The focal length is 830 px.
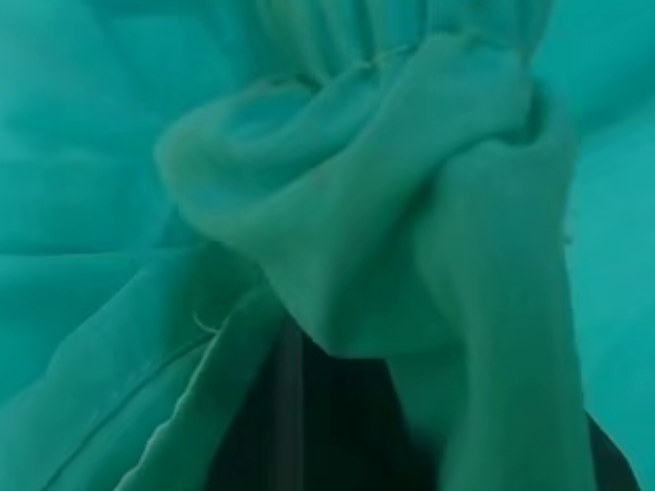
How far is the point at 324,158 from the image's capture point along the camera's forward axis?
0.068m

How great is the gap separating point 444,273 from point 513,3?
0.027 meters

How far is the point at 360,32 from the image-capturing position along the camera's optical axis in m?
0.073

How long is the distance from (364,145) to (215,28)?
67mm

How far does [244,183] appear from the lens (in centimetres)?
7.2

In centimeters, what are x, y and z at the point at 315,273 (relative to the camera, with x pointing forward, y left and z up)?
(6.5, 0.1, -0.2)

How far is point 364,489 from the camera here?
0.063 m

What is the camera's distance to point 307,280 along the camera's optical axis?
0.066 metres

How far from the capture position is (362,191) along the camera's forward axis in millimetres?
62

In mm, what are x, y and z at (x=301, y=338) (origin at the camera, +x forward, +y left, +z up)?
(68, 2, -8)

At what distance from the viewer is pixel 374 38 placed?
0.237 feet

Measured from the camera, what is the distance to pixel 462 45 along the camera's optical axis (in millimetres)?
68

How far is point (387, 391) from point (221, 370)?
2.3 cm

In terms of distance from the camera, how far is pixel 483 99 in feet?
0.206

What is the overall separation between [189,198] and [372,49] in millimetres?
22

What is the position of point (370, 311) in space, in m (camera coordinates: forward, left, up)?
(0.065, -0.003, -0.005)
